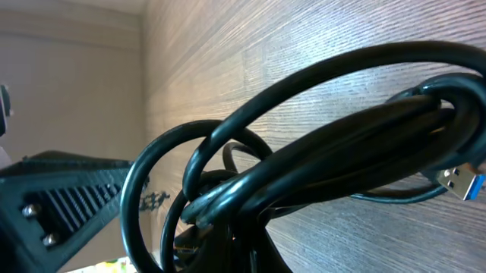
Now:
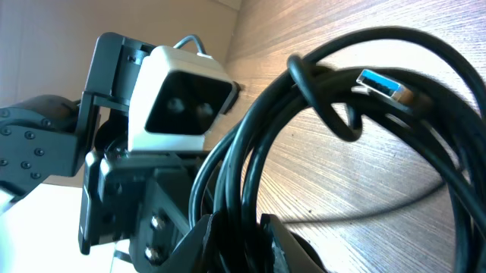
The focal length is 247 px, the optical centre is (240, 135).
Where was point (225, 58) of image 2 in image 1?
[140, 97]
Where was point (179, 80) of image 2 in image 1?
moved
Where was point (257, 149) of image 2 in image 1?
moved
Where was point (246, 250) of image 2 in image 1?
moved
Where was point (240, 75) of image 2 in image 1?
[154, 111]
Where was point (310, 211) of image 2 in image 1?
hidden
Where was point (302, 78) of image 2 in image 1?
moved
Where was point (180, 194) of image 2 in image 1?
out of view
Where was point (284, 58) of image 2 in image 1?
[178, 89]
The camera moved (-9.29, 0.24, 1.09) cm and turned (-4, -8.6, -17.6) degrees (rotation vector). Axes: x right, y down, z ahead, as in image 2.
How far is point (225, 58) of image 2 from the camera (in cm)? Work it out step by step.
Same point in image 1: (140, 97)
Lens distortion: small
With the camera's turn undone = (140, 97) rotated by (4, 8.6, 17.6) degrees = (197, 59)
Shift in x = 197 - 225 = -28 px
Pixels from centre = 197 - 240 = -43 px
Depth = (focal length * move right - pixels from centre * move ahead) / shift = (247 * (-9.29) - (-43) * 1.09) / (-28) = (-2294.63 - (-46.87)) / (-28) = -2247.76 / (-28) = 80.3 cm
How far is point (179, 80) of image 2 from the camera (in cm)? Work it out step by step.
Same point in image 1: it moved, so can't triangulate
Depth by eye ~ 12.1 cm
